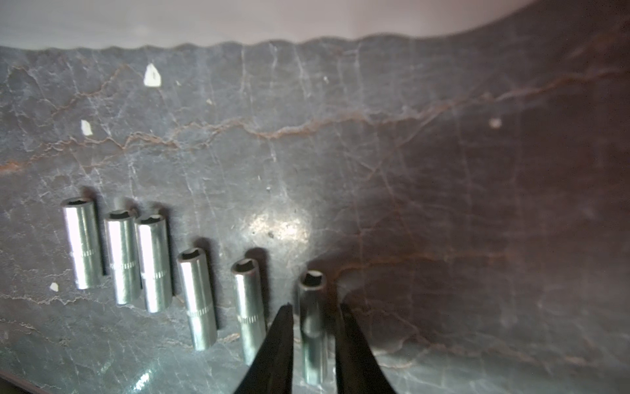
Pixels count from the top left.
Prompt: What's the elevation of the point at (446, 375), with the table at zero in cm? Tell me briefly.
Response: Measured up from the table, the point at (446, 375) is at 0.0 cm.

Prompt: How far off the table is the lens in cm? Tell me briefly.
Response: The camera is 8.1 cm above the table.

